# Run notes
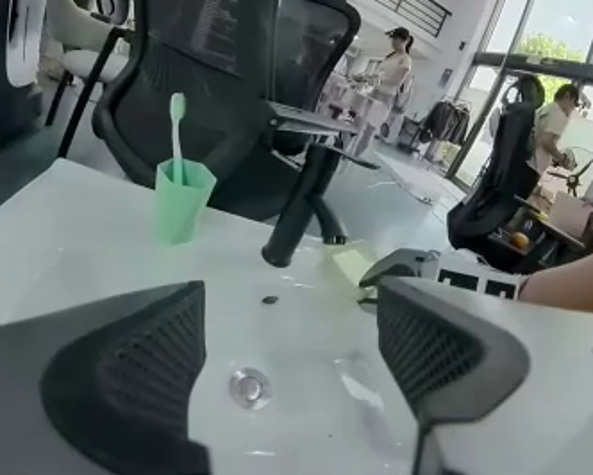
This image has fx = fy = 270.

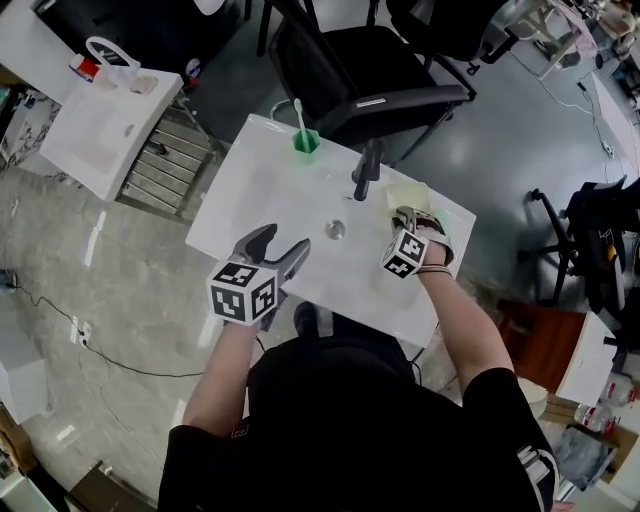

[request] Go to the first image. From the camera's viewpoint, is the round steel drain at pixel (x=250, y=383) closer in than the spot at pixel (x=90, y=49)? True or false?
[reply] True
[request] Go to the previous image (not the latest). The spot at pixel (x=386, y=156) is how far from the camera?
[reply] 13.0 feet or so.
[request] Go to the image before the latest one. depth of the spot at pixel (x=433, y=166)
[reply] About 16.0 feet.
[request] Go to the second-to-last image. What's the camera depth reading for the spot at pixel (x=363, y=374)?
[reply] I'd say 1.0 feet.
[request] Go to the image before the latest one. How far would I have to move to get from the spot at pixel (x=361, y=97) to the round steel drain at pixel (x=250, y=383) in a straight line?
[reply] Straight line: 8.3 feet.
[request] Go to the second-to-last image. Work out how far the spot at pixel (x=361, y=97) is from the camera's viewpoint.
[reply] The spot at pixel (x=361, y=97) sits about 7.4 feet away.
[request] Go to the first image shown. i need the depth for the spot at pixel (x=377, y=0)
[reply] 13.7 feet from the camera.
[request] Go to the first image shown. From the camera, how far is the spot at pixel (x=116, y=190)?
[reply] Looks like 1.1 feet.
